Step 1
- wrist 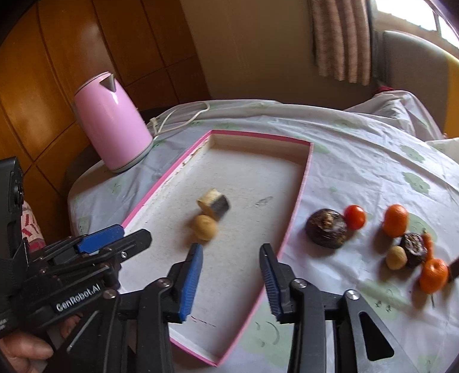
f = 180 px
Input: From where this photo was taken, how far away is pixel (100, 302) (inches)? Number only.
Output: 2.0
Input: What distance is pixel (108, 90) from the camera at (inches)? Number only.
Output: 11.5
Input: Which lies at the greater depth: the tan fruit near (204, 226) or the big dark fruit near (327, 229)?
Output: tan fruit
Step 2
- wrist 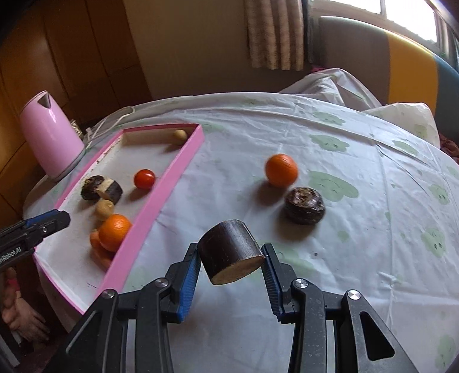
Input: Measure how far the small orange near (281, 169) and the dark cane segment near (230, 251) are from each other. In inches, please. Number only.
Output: 4.6
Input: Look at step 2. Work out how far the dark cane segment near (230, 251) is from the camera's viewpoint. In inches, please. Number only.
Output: 3.7
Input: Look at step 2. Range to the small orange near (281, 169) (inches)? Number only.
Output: 7.3
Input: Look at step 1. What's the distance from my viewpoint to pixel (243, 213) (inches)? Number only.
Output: 8.7
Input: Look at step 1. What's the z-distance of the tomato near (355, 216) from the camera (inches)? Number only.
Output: 6.4
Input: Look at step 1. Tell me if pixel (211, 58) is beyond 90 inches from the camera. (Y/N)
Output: N.
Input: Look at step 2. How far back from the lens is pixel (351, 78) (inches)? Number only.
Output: 19.6
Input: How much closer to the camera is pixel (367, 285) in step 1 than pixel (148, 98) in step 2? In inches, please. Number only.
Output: 54.9
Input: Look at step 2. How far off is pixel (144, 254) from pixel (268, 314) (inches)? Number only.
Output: 5.2
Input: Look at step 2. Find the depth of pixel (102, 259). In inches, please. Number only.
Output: 5.8
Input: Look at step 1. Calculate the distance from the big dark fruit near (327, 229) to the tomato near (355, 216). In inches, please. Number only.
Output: 1.6
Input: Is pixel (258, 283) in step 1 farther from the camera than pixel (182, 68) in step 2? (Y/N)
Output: N.
